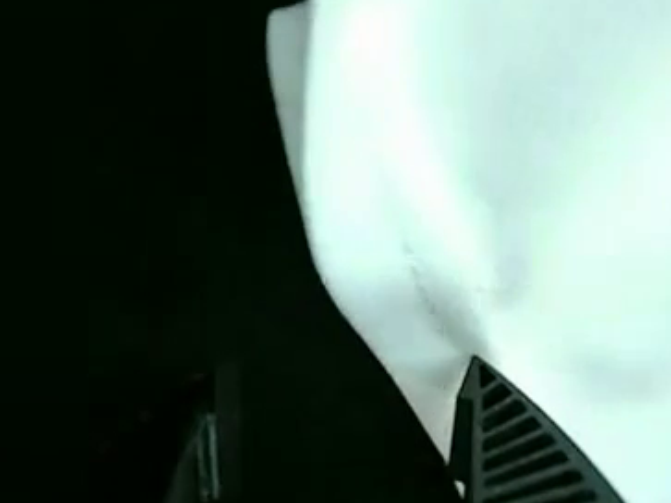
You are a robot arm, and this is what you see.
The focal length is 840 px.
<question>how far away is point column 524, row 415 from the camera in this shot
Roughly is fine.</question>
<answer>approx. 12 centimetres</answer>
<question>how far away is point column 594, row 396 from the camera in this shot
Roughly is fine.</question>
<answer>approx. 16 centimetres</answer>
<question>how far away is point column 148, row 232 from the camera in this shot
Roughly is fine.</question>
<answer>approx. 13 centimetres</answer>
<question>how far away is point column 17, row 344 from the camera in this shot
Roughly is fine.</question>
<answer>approx. 14 centimetres</answer>
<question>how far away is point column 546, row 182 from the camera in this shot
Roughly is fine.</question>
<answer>approx. 14 centimetres</answer>
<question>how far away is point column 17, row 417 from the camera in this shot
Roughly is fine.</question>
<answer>approx. 15 centimetres</answer>
